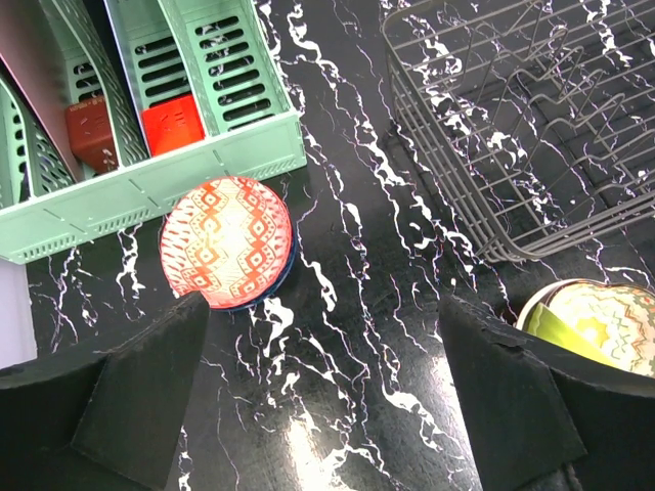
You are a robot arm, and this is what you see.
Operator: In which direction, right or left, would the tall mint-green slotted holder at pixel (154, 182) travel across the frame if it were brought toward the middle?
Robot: right
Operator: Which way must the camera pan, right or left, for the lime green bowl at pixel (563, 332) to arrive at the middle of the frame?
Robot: right
